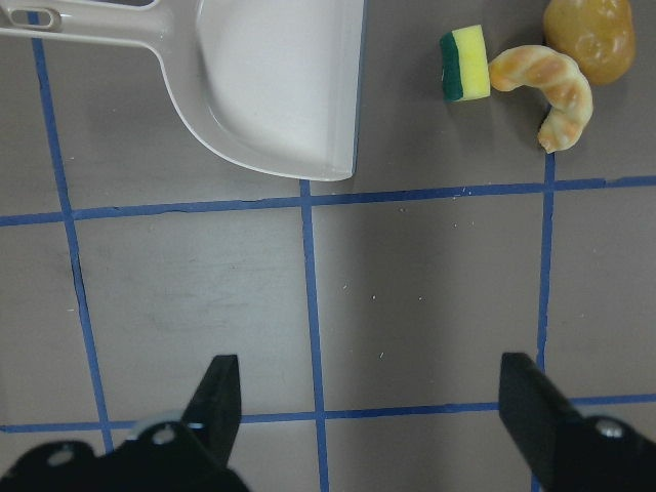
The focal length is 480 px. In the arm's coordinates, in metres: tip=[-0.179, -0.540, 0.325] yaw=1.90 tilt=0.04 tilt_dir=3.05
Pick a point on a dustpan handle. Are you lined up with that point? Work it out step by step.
Dustpan handle: pixel (83, 21)
Where the gripper would land: (349, 229)
Error right in the image ≈ -0.204 m
Error up in the image ≈ 0.175 m
Image right, in the arm's axes = (cos(yaw), sin(yaw)) = (cos(1.90), sin(1.90)) = (-0.323, 0.946)
Image up, in the arm's axes = (-sin(yaw), cos(yaw)) = (-0.946, -0.323)
Move = error right × image right + error up × image up = -0.204 × (-0.323, 0.946) + 0.175 × (-0.946, -0.323) = (-0.100, -0.250) m
New position = tip + move = (-0.179, -0.540) + (-0.100, -0.250) = (-0.279, -0.790) m
Distance to move = √((-0.100)² + (-0.250)²) = 0.269 m
Lined up (within 0.02 m)? 0.269 ≥ 0.02, so no
